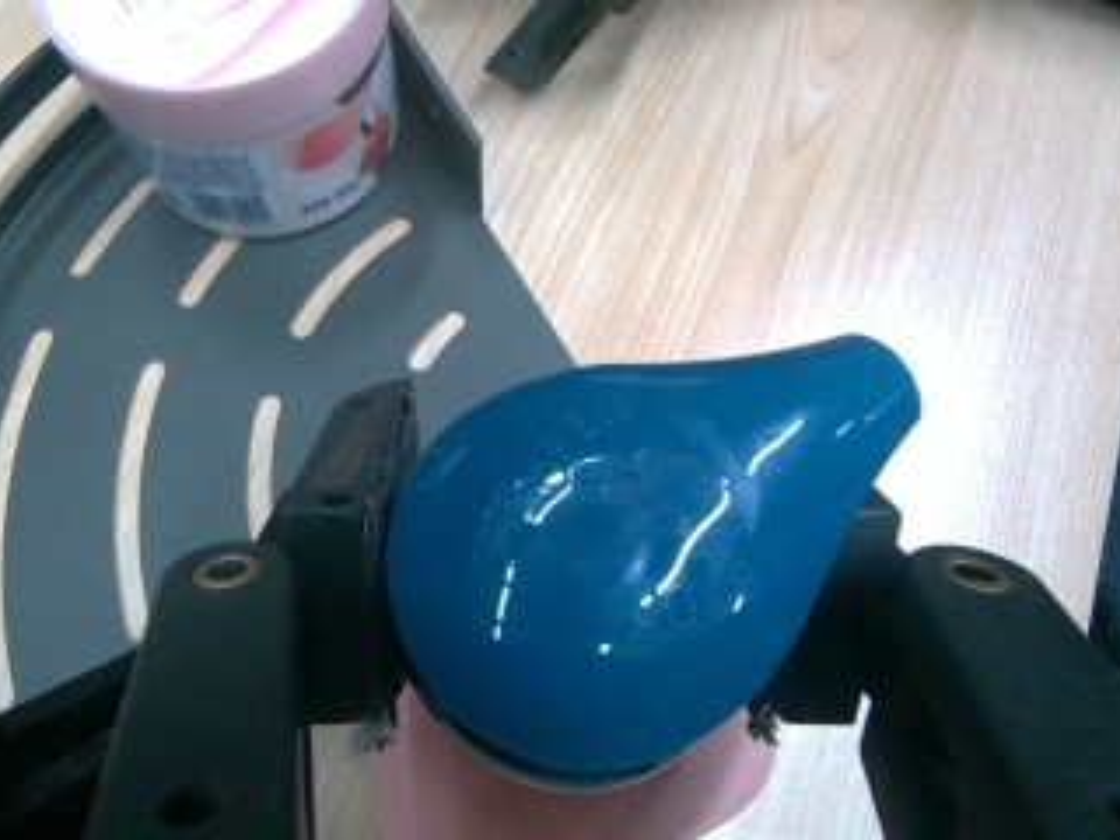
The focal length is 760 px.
**Is the breadth of the glossy blue teardrop cap located at 628,502 smaller than 90 millimeters?**
yep

**What is the depth value of the glossy blue teardrop cap located at 628,502? (Unit: millimeters)**
75

**The glossy blue teardrop cap located at 628,502 to the pink Dove jar located at 243,85, how far? (Unit: millimeters)**
171

